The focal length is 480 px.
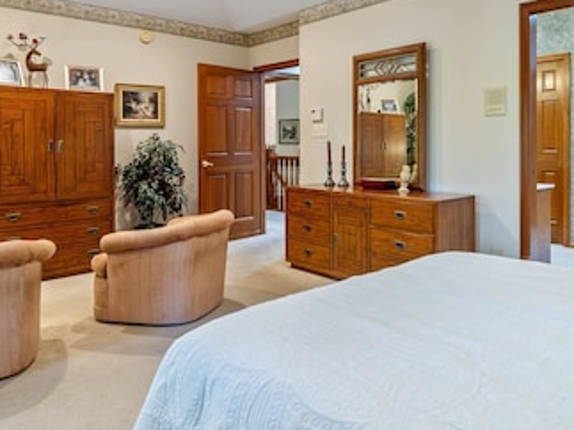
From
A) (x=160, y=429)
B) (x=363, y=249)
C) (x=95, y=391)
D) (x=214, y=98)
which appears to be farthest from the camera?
(x=214, y=98)

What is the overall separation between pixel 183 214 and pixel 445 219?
3.28 meters

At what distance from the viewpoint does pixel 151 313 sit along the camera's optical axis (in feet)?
10.7

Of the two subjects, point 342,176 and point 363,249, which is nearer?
point 363,249

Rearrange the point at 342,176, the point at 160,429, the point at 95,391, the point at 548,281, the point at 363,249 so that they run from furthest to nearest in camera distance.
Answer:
1. the point at 342,176
2. the point at 363,249
3. the point at 95,391
4. the point at 548,281
5. the point at 160,429

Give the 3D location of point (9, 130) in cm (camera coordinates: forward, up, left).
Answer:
(413, 75, 239)

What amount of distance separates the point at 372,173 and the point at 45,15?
3.67 meters

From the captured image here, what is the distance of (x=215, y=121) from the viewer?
5.99 m

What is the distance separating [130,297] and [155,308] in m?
0.17

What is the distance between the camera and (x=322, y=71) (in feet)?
16.5

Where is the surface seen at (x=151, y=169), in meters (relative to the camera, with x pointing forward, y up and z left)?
(5.35, 0.53, 1.50)

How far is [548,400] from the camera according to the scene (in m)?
0.93

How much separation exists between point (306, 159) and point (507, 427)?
4.65 m

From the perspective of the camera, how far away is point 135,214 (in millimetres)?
5536

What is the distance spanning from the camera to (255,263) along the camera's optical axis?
194 inches

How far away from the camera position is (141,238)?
9.98ft

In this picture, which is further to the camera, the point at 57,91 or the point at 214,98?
the point at 214,98

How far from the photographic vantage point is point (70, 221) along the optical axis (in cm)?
459

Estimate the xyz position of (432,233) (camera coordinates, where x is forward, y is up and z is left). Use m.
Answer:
(3.56, -0.12, -1.08)

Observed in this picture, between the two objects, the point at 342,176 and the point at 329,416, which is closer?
the point at 329,416

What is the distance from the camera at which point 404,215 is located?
373cm

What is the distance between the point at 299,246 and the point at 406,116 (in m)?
1.57

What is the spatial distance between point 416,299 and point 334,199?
2770mm
